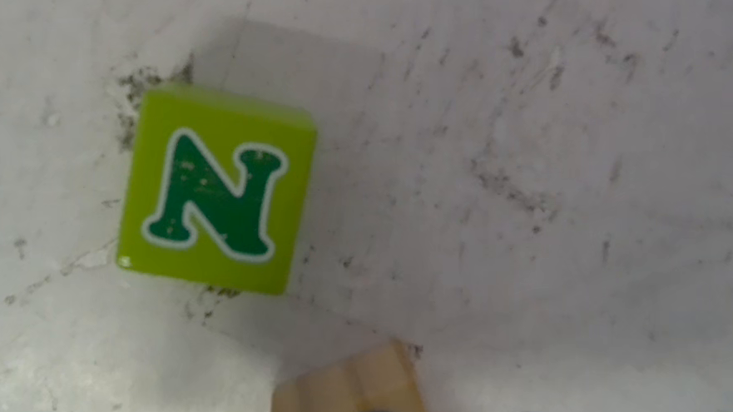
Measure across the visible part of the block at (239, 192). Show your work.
Real span ≈ 2.9 cm
Endpoints: (130, 172), (303, 205)
Span in pixels = √((303 - 130)² + (205 - 172)²) = 176 px
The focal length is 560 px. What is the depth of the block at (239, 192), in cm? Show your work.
Depth = focal length · real span / span in pixels = 560 · 2.9 / 176 = 9.2 cm
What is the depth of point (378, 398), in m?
0.11
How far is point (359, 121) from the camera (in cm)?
11.7
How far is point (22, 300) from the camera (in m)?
0.11
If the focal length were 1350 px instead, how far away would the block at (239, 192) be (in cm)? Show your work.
Depth = focal length · real span / span in pixels = 1350 · 2.9 / 176 = 22.2 cm
